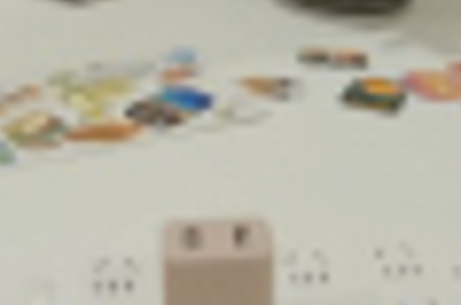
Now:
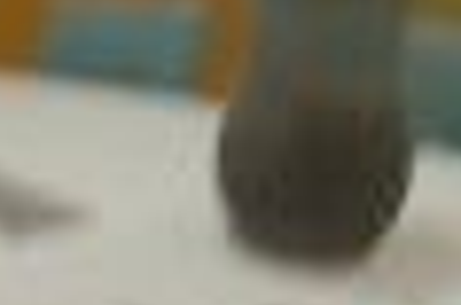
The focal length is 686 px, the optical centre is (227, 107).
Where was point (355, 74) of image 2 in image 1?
out of view
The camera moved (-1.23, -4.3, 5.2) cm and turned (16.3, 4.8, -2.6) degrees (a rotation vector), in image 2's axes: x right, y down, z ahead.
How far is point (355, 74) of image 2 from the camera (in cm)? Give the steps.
Match in image 1: out of view, so can't triangulate
Depth ~ 60.6 cm
